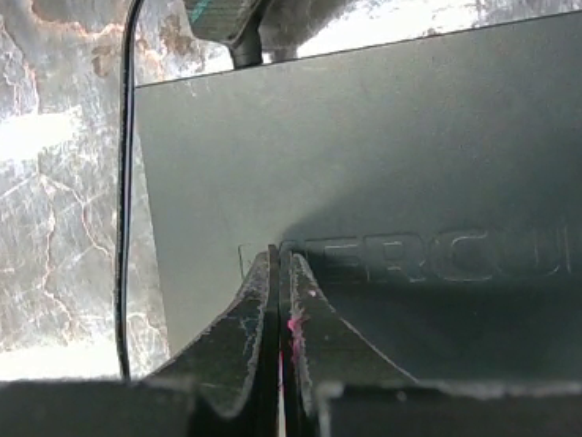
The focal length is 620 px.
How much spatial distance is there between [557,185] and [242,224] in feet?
0.245

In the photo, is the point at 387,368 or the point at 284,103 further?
the point at 284,103

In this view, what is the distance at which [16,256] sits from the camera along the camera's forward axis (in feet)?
0.708

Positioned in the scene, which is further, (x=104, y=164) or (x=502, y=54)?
(x=104, y=164)

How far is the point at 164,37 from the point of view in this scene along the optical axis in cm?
18.4

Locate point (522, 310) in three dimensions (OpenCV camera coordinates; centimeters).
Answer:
(5.2, 2.0, 13.9)

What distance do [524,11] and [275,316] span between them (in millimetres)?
100

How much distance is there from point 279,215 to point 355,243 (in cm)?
2.0

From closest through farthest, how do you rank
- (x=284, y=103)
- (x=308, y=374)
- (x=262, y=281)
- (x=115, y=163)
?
(x=308, y=374)
(x=262, y=281)
(x=284, y=103)
(x=115, y=163)

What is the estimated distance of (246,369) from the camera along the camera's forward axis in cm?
8.2

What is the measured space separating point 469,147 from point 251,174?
53 mm

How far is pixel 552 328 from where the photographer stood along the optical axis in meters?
0.137

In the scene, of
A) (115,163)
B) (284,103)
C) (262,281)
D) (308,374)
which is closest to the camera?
(308,374)

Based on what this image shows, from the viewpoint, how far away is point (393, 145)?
0.466 feet

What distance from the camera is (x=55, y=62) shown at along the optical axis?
0.650 feet

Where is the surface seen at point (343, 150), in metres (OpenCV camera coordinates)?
(0.012, -0.016, 0.146)

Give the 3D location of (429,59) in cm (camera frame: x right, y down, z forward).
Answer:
(3.1, -3.6, 13.7)

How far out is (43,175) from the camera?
0.207m

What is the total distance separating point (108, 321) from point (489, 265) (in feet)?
0.417

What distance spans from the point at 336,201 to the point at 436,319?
0.036 metres

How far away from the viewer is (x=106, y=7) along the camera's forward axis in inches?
7.43

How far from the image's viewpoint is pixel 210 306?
0.165 metres

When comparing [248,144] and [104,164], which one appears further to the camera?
[104,164]
